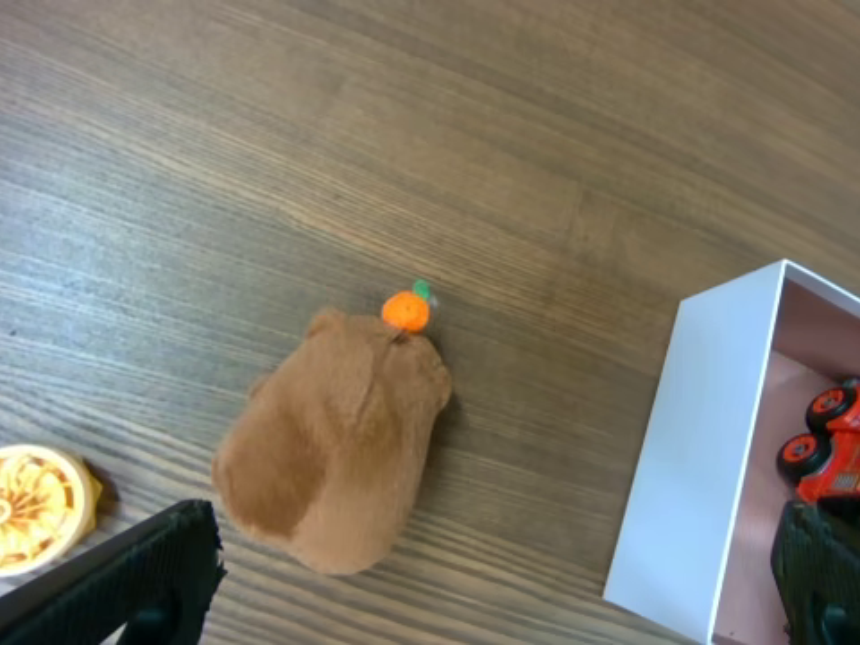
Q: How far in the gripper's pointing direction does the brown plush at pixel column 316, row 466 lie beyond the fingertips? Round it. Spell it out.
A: ten centimetres
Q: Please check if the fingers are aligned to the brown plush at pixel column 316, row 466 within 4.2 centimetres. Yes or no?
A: no
